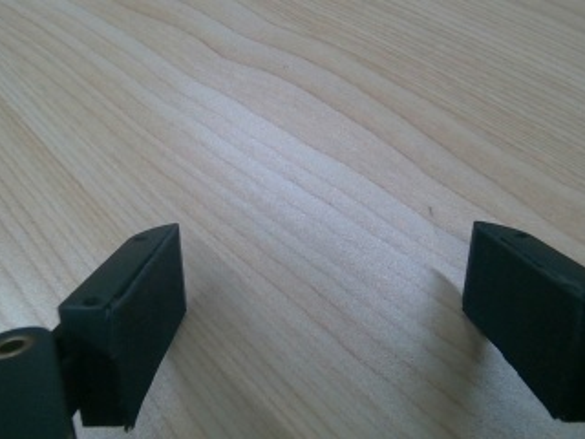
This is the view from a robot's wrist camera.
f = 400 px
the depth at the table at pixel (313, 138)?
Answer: Approximately 13.1 cm
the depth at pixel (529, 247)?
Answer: Approximately 7.6 cm
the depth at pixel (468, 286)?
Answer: Approximately 9.7 cm
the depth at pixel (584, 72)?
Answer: Approximately 14.8 cm
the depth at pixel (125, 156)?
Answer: Approximately 12.6 cm
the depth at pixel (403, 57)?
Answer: Approximately 15.0 cm
